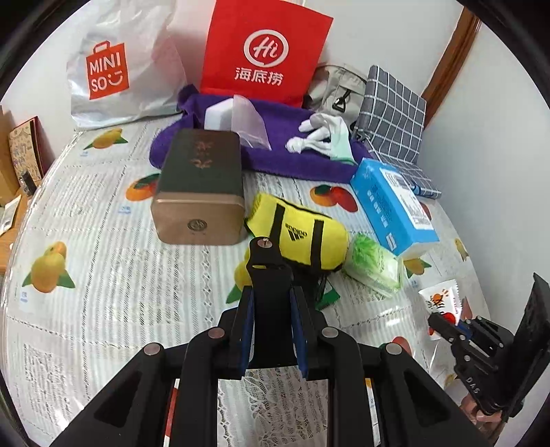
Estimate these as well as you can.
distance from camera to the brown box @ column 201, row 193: 0.160 metres.
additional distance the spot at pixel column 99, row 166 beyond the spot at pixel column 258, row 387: 0.076 metres.
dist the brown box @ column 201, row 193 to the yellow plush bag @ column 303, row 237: 0.111 metres.
